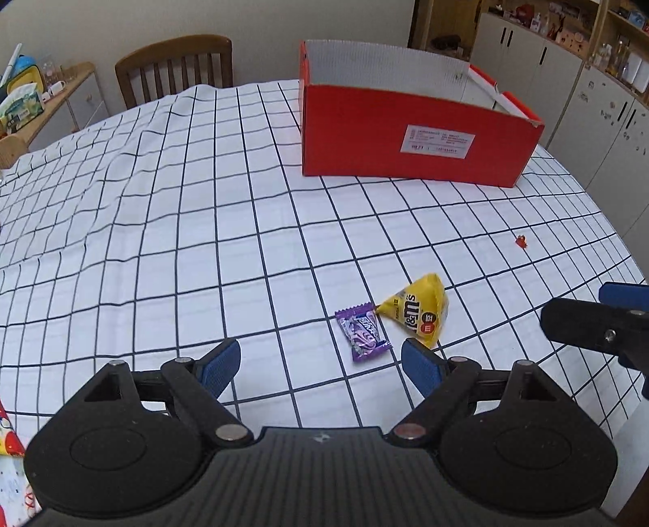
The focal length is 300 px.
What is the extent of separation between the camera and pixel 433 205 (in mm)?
296

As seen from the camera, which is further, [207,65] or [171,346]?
[207,65]

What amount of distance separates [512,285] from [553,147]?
6.625 feet

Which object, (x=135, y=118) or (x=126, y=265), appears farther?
(x=135, y=118)

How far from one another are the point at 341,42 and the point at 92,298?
439 millimetres

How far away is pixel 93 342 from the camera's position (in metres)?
0.190

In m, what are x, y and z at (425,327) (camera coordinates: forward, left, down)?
(0.193, -0.071, 0.038)

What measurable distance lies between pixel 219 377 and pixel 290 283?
12.7 centimetres

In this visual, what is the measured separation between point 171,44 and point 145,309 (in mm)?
1013

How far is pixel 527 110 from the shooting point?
0.880 ft

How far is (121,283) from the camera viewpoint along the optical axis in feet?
0.732

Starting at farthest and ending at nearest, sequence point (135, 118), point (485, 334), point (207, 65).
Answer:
point (207, 65) → point (135, 118) → point (485, 334)

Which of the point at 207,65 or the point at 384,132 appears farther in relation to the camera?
the point at 207,65

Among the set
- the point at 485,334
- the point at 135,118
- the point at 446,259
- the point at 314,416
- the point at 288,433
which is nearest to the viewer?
the point at 288,433

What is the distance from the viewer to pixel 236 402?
18.0cm

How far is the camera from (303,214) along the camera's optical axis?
0.914ft

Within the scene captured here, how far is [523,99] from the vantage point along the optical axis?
5.034 ft

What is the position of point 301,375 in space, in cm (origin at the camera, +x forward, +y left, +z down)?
(19.4, 1.2, 7.0)

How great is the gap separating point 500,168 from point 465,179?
4.9 centimetres

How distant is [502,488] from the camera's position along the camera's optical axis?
0.036m

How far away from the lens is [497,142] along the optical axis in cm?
27.0

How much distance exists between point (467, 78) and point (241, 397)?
52.9cm

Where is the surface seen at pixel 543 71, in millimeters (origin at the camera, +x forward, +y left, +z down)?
(1257, -1478, -1322)
